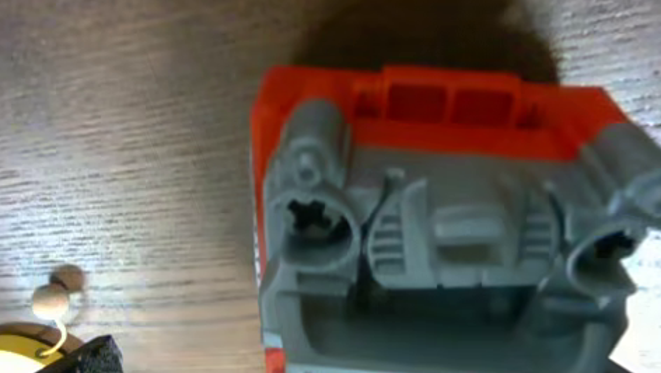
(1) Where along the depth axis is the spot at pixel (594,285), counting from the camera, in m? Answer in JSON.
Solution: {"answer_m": 0.066}
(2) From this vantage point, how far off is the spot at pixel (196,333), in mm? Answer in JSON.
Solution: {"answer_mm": 170}
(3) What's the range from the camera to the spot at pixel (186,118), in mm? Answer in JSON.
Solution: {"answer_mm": 119}
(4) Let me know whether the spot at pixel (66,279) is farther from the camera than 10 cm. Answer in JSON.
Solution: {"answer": true}
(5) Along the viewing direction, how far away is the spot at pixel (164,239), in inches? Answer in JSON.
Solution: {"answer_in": 5.7}
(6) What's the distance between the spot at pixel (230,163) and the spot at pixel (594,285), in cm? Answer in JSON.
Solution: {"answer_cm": 9.2}
